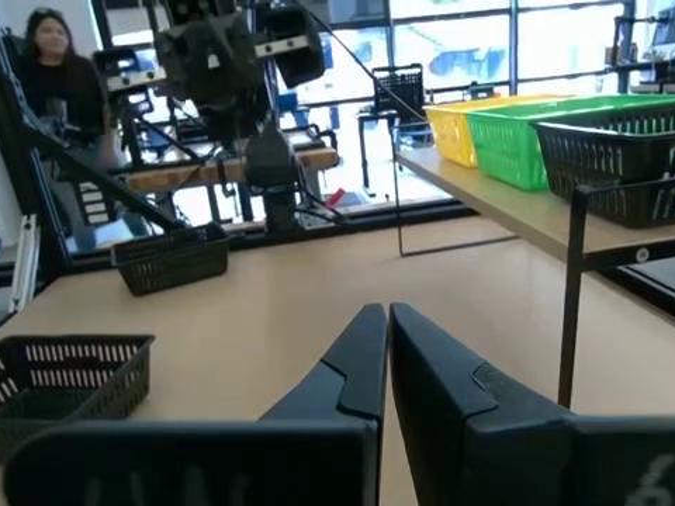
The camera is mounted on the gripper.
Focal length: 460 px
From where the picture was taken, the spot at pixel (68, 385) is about 41.5 centimeters away.
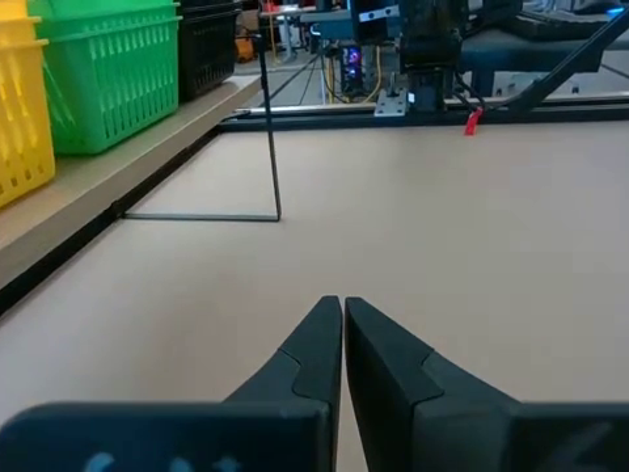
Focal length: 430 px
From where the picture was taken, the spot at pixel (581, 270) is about 27.2 centimeters away.
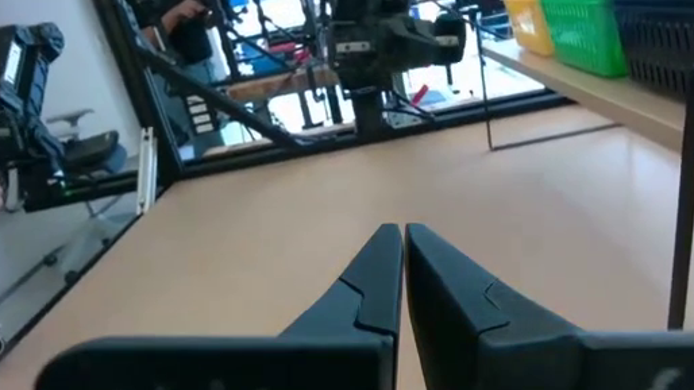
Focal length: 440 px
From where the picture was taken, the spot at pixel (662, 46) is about 22.7 centimeters away.
